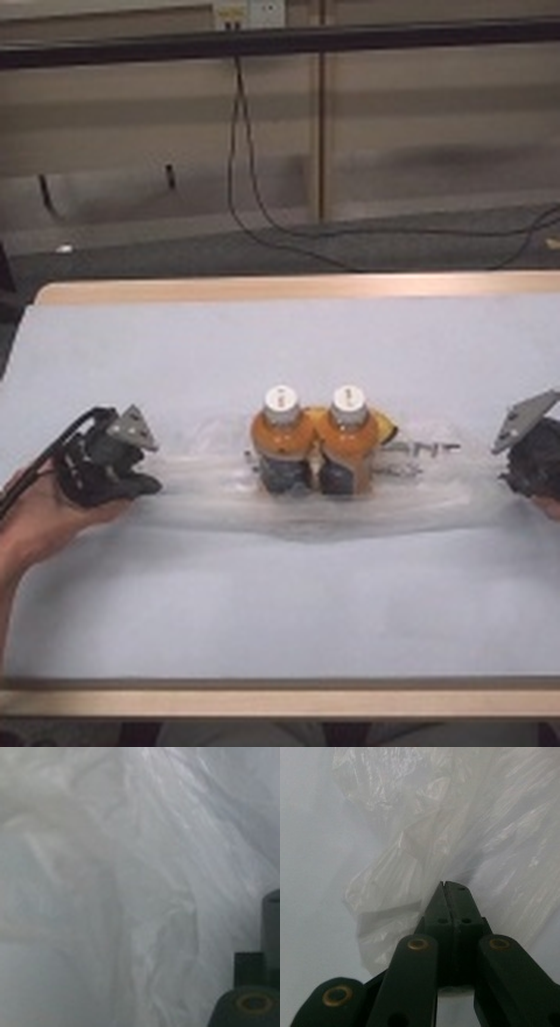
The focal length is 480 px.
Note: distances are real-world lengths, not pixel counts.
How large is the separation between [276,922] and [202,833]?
0.141 feet

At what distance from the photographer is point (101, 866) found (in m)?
0.120

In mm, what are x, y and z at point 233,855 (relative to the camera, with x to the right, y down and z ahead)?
(25, -9, 127)

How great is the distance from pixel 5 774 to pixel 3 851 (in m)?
0.017

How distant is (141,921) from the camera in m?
0.121

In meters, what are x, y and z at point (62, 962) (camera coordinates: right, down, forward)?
(-0.017, 0.018, 0.118)

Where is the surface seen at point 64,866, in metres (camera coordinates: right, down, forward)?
(-0.017, -0.005, 0.118)

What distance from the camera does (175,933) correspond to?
0.400 feet

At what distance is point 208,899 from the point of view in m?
0.124

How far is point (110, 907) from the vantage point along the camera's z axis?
12.0 cm

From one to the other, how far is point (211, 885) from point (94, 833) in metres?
0.032

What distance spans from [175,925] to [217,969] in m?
0.016

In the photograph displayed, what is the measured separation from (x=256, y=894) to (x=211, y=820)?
0.93 inches

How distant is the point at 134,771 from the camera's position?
12.5 centimetres

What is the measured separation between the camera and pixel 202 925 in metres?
0.123

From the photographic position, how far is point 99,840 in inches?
4.74

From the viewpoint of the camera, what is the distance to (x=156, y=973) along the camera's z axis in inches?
4.70
